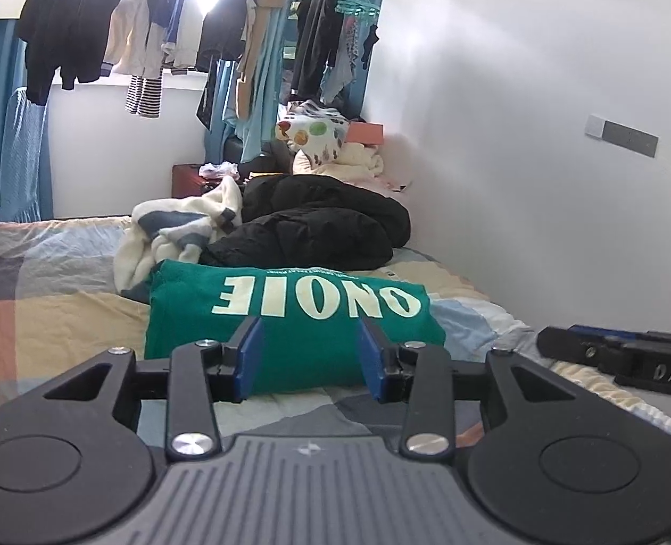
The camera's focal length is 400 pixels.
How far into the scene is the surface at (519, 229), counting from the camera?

1.82 m

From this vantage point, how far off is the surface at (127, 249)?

0.79 m

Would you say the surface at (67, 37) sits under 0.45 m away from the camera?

Nope

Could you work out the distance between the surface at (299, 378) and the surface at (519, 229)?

1.60 m

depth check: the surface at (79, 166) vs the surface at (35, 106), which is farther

The surface at (79, 166)

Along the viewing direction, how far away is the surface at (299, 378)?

0.57 m

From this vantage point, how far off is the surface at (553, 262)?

1.69 m

